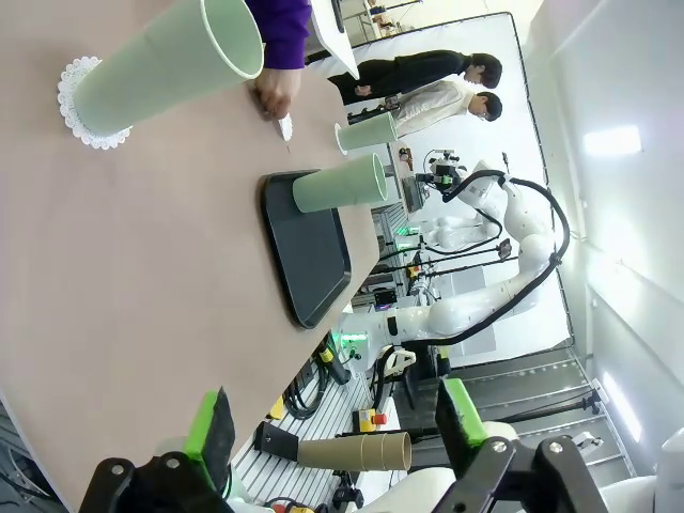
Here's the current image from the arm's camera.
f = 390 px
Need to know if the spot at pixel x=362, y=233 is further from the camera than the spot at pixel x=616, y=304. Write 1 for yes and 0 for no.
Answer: 0
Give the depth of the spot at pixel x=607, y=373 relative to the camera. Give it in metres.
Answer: Around 3.35 metres.
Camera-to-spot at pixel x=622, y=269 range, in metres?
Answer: Maybe 2.84 metres.
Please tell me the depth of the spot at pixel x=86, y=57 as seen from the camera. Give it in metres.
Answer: Its depth is about 0.27 metres.
